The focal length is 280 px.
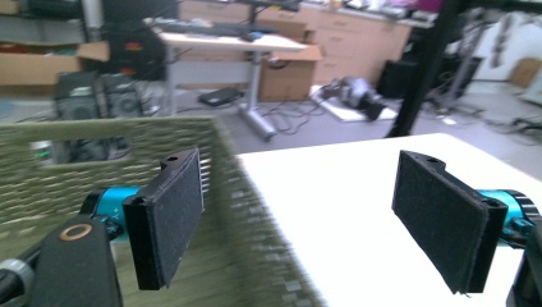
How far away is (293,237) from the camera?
0.341 meters

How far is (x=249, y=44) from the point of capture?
1454 millimetres

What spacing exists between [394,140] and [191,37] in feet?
3.694

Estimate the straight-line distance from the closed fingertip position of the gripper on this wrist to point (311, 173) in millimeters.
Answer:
363

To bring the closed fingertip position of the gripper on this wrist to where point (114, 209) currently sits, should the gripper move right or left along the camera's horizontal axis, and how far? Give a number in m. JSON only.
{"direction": "left", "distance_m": 0.053}

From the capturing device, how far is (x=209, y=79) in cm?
192.2

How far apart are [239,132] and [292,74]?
3.007 feet

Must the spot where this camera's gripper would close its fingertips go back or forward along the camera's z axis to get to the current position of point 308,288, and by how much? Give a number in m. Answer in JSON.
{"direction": "forward", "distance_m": 0.041}

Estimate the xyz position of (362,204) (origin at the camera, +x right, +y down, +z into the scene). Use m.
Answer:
(0.138, 0.076, 0.420)

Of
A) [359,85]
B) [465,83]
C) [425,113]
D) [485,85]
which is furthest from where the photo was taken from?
[485,85]

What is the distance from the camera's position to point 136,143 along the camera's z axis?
0.297m

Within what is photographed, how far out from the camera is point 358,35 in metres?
2.995

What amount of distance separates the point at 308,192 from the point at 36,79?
2.311 meters

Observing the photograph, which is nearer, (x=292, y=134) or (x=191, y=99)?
(x=292, y=134)

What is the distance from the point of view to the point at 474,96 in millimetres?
3978

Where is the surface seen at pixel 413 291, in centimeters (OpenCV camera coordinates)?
(15.5, 15.0, 30.0)

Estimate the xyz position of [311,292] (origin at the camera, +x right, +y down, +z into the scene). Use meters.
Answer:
(0.022, 0.077, 0.153)

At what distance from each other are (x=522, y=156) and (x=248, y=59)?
7.932 feet

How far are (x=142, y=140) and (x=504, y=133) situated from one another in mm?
3501

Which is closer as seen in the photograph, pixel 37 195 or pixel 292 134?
pixel 37 195

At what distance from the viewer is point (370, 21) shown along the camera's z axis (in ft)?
9.728

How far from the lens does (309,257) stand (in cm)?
31.8

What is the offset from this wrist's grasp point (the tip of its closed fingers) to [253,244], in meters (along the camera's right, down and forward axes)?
(-0.024, 0.067, 0.113)

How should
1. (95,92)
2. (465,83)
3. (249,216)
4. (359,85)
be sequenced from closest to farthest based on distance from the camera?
(249,216), (95,92), (359,85), (465,83)

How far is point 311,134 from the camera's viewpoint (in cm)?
210.8

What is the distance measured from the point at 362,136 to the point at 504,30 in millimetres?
2057

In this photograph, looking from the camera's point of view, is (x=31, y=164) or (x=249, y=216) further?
(x=31, y=164)
